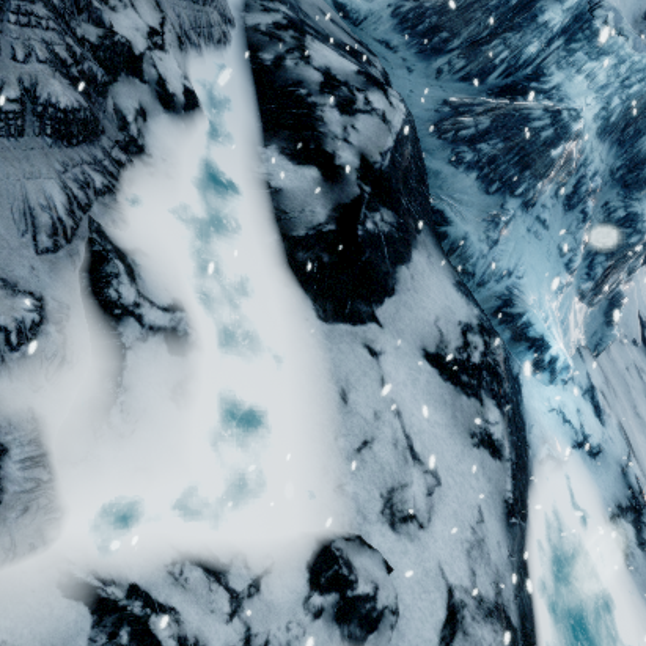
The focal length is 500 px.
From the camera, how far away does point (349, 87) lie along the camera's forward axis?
8354 millimetres

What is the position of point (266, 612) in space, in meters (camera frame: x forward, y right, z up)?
(4.51, -0.46, -2.44)

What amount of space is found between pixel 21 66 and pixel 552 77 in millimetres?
12332

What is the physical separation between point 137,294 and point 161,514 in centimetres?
195

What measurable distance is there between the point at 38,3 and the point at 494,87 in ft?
35.7

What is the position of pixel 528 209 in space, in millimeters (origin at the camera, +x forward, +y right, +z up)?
(11665, 4997, 2756)

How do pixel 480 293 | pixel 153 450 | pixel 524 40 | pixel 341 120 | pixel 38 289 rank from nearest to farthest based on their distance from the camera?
1. pixel 38 289
2. pixel 153 450
3. pixel 341 120
4. pixel 480 293
5. pixel 524 40

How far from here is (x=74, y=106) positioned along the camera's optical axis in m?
4.57

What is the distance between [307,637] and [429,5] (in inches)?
537

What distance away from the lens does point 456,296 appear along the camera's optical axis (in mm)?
8759

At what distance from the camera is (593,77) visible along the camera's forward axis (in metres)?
12.3

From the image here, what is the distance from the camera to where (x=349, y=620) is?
5028mm

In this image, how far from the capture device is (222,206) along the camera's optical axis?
259 inches

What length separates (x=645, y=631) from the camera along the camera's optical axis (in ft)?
32.4

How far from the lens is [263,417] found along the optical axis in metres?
5.65

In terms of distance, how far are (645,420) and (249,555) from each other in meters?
15.8

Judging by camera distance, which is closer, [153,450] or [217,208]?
[153,450]

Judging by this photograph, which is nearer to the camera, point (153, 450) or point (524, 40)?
point (153, 450)

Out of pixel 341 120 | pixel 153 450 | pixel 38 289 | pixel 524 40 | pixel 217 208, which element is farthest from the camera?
pixel 524 40

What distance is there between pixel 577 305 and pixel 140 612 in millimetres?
13249

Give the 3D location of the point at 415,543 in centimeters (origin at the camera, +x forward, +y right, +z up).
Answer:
(590, 109, -250)

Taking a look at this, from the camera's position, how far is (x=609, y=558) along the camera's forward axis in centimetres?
1015

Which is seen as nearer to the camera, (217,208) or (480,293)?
(217,208)
